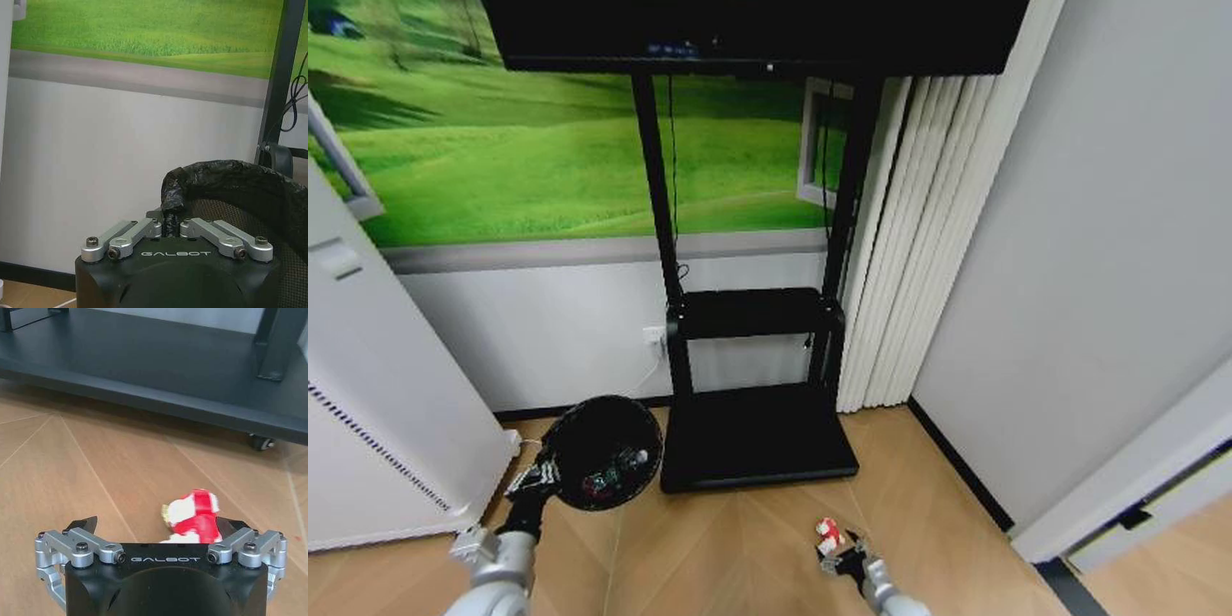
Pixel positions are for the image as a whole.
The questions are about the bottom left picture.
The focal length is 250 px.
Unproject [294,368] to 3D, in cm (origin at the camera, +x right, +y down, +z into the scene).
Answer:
(26.4, -17.7, 48.1)

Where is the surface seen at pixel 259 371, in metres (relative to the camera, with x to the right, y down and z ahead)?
(0.174, -0.149, 0.421)

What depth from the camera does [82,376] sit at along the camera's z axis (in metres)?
0.38

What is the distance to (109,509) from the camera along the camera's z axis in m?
0.31

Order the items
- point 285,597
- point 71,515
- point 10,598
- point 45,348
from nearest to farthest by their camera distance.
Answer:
point 10,598
point 285,597
point 71,515
point 45,348

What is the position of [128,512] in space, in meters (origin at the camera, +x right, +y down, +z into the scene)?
(-0.032, 0.063, 0.308)

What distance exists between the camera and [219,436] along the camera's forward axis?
1.461 feet

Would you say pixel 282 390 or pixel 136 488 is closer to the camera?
pixel 136 488

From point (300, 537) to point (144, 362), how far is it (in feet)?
1.16

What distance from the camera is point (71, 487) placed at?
327mm

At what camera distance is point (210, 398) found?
36.1 centimetres

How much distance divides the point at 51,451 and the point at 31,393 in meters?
0.20

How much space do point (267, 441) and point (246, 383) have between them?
0.10 meters

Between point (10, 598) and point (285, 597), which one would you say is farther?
point (285, 597)

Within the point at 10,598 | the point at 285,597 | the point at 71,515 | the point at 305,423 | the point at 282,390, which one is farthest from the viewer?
the point at 282,390

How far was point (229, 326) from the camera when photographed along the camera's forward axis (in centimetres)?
68.4

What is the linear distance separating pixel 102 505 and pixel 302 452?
349 millimetres

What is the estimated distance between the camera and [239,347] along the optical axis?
0.55m

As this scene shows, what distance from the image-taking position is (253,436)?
0.41 meters

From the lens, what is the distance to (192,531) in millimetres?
244

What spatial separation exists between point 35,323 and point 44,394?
0.19 meters

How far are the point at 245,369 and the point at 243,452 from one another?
15.4cm

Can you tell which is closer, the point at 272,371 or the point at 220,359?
the point at 272,371
